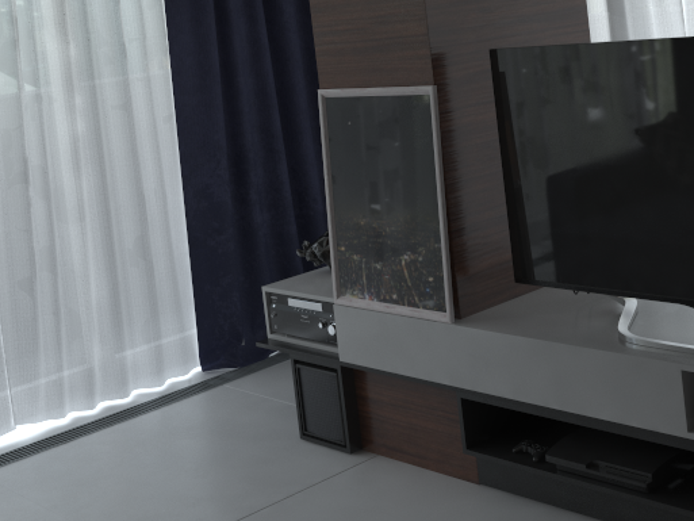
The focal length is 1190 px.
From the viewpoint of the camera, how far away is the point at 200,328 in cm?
513

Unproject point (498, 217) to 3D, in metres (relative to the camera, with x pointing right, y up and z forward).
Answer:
(0.46, 0.14, 3.76)

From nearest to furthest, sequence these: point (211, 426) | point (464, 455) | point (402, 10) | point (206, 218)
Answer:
point (402, 10), point (464, 455), point (211, 426), point (206, 218)

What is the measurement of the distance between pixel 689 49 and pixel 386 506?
5.19 feet

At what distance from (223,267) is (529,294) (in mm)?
1664

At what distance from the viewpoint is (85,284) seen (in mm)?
4667

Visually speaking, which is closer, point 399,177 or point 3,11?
point 399,177

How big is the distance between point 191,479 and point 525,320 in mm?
1231

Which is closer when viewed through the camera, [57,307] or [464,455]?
[464,455]

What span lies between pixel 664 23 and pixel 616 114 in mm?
1512

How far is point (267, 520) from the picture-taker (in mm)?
3670

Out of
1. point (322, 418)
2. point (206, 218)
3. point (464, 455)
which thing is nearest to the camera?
point (464, 455)

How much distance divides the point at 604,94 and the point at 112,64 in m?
2.16

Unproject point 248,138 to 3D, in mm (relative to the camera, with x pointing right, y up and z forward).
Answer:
(-425, 521, 5155)

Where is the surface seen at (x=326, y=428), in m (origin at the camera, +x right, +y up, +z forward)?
(-0.07, -0.55, 4.16)

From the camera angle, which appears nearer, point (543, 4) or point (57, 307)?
point (543, 4)

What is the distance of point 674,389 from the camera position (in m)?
3.13

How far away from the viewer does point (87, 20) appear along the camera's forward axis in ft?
15.0

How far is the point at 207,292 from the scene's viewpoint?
5112mm

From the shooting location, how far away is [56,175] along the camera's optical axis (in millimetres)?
4594

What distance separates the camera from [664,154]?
3.21 m

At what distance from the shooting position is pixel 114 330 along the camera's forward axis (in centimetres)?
480

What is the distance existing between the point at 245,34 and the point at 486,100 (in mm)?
1749
